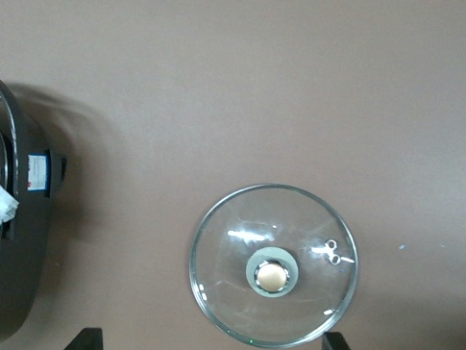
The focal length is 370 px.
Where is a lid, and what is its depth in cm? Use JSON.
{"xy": [274, 265], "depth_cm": 48.0}
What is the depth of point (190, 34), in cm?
52.2
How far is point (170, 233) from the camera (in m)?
0.55
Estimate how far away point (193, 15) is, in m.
0.52
